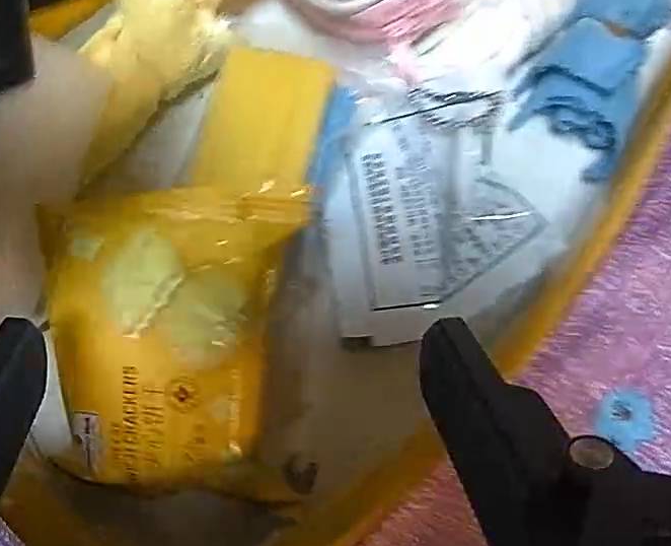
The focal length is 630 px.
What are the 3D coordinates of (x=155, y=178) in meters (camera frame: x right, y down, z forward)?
(-0.058, -0.030, 0.192)

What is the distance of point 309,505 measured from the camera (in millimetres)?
152

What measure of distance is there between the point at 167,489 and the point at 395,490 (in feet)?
0.171

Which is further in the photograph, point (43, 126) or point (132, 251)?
point (43, 126)

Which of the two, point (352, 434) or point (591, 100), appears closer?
point (352, 434)

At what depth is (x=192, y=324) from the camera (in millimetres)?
130

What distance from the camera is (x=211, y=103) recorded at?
174mm

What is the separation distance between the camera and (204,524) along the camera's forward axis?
146 millimetres

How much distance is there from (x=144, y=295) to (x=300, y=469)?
0.063m

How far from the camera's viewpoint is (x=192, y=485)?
13.4 cm

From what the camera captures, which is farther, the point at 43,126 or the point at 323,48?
the point at 323,48

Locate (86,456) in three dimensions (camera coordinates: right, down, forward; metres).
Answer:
(-0.054, 0.044, 0.130)

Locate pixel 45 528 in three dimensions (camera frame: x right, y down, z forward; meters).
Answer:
(-0.059, 0.058, 0.117)

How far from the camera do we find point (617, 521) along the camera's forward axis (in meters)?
0.068

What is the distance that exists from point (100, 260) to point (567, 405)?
0.128 meters

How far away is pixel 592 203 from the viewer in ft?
0.639

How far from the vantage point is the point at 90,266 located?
0.131 metres

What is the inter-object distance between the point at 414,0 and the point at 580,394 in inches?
5.07

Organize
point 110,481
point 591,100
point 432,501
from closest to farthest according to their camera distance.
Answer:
point 110,481 < point 432,501 < point 591,100

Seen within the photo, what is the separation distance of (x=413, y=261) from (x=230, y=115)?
0.221 ft

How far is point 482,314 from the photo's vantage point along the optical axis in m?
0.166

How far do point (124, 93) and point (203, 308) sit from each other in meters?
0.092

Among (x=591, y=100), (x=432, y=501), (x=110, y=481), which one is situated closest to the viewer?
(x=110, y=481)
